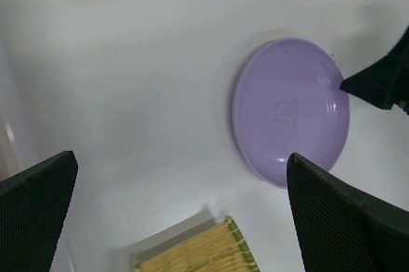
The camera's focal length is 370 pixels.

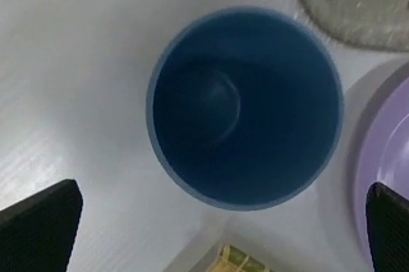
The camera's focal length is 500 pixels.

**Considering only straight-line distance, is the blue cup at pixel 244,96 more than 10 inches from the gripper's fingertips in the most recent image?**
No.

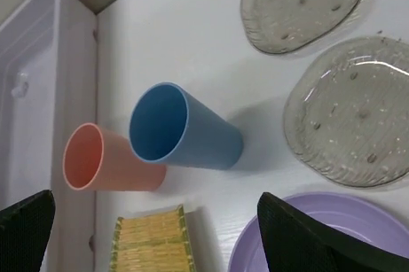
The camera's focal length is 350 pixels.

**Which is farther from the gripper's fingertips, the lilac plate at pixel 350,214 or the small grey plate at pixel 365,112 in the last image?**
The small grey plate.

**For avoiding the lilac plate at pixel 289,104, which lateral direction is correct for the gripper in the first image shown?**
Left.

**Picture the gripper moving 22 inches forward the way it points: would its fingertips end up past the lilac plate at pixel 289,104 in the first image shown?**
Yes.

